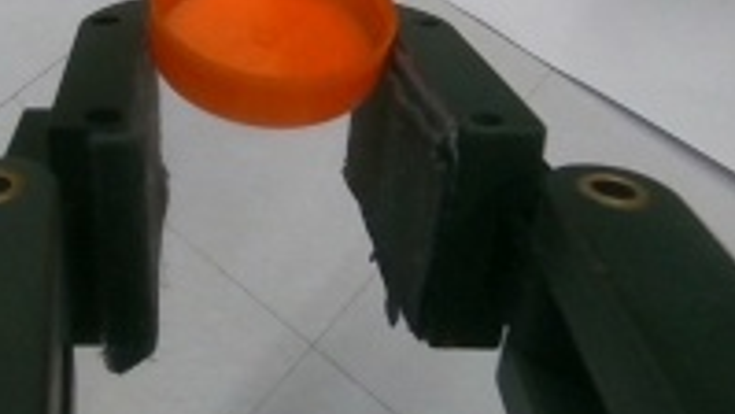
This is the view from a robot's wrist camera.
**The surface at (666, 301) or the orange cap at (271, 31): which one is nearer the camera? Use a full sentence.**
Of the surface at (666, 301) and the orange cap at (271, 31), the lower depth value goes to the surface at (666, 301).

**What's the camera depth reading for the surface at (544, 375), in centimetres? Use a full sentence.**
The surface at (544, 375) is at a depth of 8.7 centimetres.

**Camera-to-surface at (729, 367) range, in centimetres? Use a full sentence.**
The z-distance from the camera to the surface at (729, 367) is 6.6 centimetres.

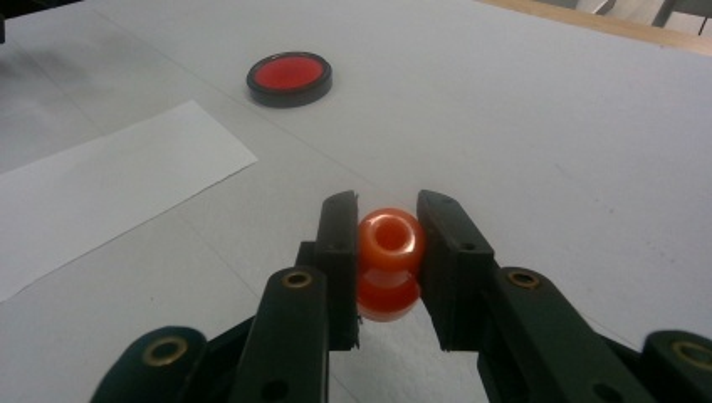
**The orange bead at (388, 242) or the surface at (57, 227): which one is nearer the camera? Use a full sentence.**
Of the orange bead at (388, 242) and the surface at (57, 227), the lower depth value goes to the orange bead at (388, 242).

**What's the camera depth reading for the surface at (541, 141), in centimetres? Use a full sentence.**
The surface at (541, 141) is at a depth of 23.8 centimetres.

**Camera-to-surface at (502, 380) range, in centimetres? Use a full sentence.**
The z-distance from the camera to the surface at (502, 380) is 6.6 centimetres.

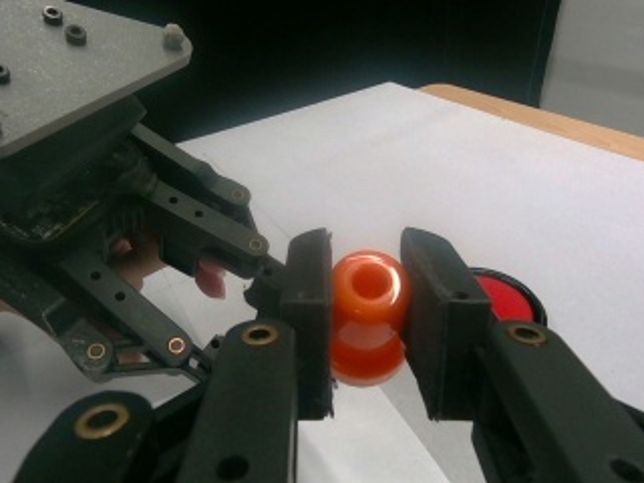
**The small orange bottle at (369, 310) or the surface at (133, 198): which one is nearer the camera? Use a full sentence.**
Of the small orange bottle at (369, 310) and the surface at (133, 198), the lower depth value goes to the small orange bottle at (369, 310).

**What's the camera depth reading for the surface at (568, 238), in centimetres? Use a full sentence.**
The surface at (568, 238) is at a depth of 29.6 centimetres.

**Camera-to-surface at (45, 147) range, in centimetres? Use a full sentence.**
The z-distance from the camera to the surface at (45, 147) is 10.9 centimetres.

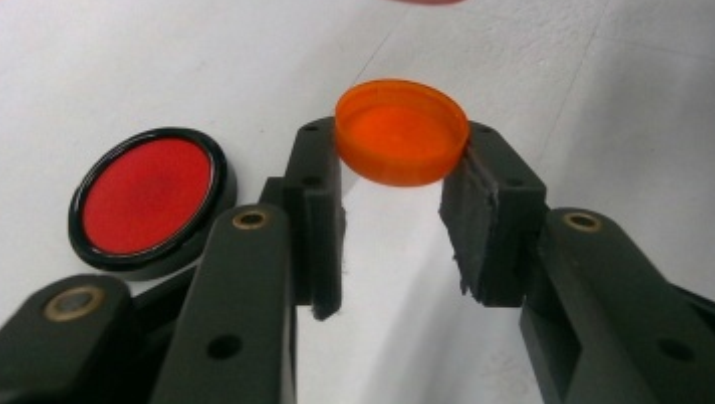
**The surface at (410, 328) or the surface at (227, 151): which one is nearer the camera? Use a full sentence.**
Of the surface at (410, 328) and the surface at (227, 151), the lower depth value goes to the surface at (410, 328).

**What's the camera depth reading for the surface at (248, 183), in centimetres? Use a full sentence.**
The surface at (248, 183) is at a depth of 18.4 centimetres.

**Camera-to-surface at (344, 356) range, in centimetres? Use a full sentence.**
The z-distance from the camera to the surface at (344, 356) is 14.1 centimetres.

